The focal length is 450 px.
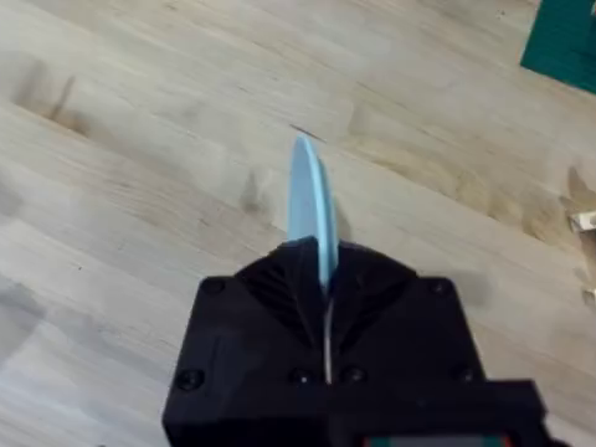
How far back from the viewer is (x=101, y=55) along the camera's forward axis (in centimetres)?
42.7

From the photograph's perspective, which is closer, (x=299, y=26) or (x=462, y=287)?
(x=462, y=287)

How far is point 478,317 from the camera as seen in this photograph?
39.2 cm

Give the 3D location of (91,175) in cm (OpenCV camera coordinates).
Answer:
(-18.3, -4.3, 41.2)

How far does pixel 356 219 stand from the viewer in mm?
405

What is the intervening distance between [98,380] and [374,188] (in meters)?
0.286

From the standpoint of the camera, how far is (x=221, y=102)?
420 millimetres

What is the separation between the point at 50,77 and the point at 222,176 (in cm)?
18.4

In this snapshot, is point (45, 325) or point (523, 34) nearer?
point (45, 325)

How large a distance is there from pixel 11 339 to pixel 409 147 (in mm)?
381

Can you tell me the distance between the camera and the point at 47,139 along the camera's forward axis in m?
0.417

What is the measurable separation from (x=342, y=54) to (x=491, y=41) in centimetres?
14.5

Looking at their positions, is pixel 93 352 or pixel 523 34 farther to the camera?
pixel 523 34

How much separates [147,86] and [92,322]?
214 millimetres

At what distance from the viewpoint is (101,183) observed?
16.18 inches

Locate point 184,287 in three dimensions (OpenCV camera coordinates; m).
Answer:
(-0.098, 0.055, 0.398)

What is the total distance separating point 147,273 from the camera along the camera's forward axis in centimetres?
40.0

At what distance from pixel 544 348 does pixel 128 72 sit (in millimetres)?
448

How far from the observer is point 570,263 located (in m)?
0.398

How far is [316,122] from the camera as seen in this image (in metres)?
0.417

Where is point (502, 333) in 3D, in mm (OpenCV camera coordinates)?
(179, 96, 390)
